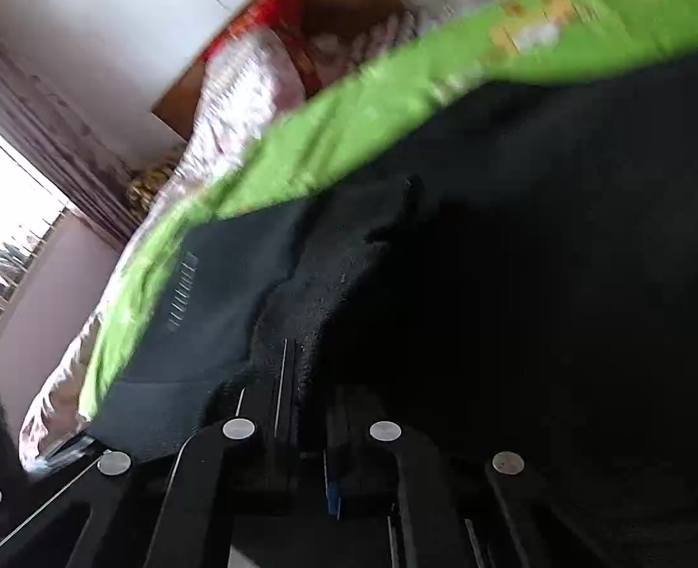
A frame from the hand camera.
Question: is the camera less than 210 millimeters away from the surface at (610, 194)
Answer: Yes.

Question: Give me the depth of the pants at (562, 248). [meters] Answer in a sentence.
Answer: The pants at (562, 248) sits 0.147 meters from the camera.

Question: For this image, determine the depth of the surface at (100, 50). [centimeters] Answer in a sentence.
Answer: The surface at (100, 50) sits 162.8 centimeters from the camera.

